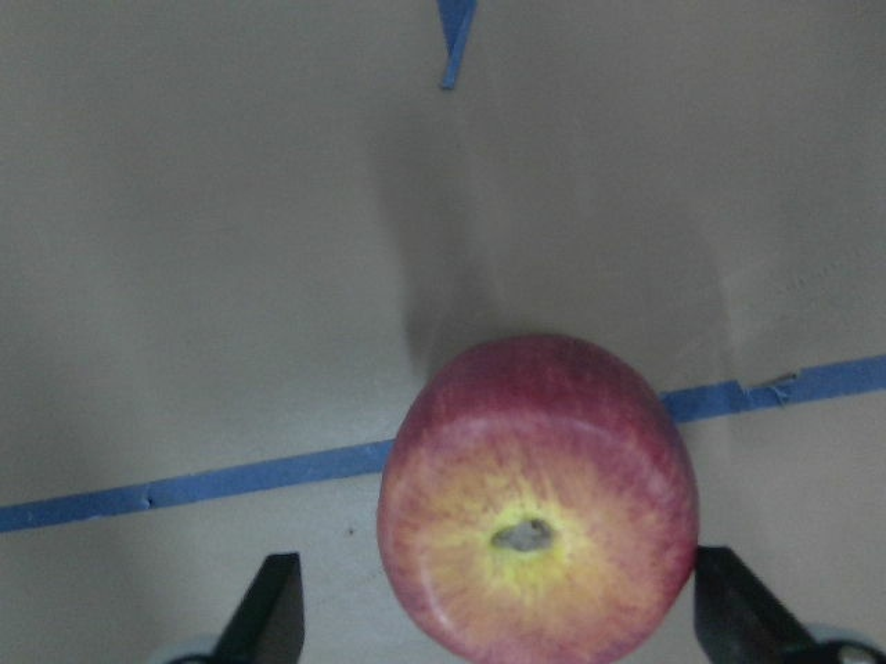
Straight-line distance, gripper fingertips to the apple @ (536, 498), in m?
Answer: 0.038 m
